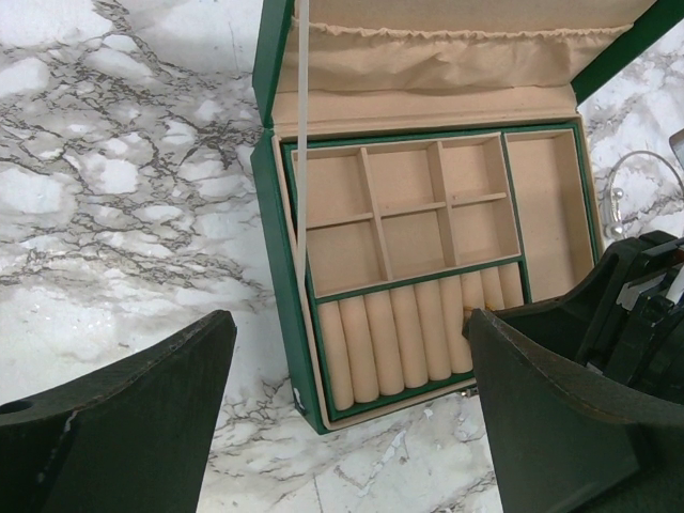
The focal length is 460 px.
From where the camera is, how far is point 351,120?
0.876ft

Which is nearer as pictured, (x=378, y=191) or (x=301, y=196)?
(x=301, y=196)

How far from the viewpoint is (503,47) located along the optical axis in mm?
255

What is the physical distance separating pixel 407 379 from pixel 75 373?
19.2 cm

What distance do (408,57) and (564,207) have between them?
17.6 cm

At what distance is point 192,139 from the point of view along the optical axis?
0.299 meters

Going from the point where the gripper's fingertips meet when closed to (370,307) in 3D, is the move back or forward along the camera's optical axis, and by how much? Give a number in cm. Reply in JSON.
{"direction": "forward", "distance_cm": 12.2}

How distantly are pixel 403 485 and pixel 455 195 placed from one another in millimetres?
212

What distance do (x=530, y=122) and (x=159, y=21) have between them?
25.1 centimetres

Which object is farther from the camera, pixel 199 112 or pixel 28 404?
pixel 199 112

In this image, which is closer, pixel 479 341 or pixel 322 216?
pixel 479 341

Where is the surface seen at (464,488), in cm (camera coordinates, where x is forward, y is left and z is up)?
(34.5, -9.4, -17.9)

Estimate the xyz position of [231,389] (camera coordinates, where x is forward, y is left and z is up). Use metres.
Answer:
(0.297, 0.070, -0.085)

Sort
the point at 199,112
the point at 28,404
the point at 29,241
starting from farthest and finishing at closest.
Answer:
the point at 199,112 > the point at 29,241 > the point at 28,404

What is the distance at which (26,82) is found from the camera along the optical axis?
0.896 ft

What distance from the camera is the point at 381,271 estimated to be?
27.9 centimetres

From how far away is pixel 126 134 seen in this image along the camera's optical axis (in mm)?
287

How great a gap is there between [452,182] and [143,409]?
0.839ft

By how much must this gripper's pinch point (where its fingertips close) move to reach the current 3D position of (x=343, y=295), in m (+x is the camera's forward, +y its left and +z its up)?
(0.114, 0.002, -0.002)

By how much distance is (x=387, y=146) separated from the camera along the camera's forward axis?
281 mm

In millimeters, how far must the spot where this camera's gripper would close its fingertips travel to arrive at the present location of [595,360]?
125

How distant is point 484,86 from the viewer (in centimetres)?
28.9

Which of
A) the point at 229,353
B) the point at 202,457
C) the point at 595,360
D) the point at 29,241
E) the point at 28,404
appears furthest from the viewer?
the point at 29,241

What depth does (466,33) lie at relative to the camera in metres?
0.238

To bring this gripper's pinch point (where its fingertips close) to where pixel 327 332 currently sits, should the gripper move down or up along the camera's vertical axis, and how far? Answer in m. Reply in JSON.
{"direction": "down", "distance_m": 0.022}

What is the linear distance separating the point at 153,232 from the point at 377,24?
0.177m

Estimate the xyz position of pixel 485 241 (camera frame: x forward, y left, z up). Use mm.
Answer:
(311, -99, 11)
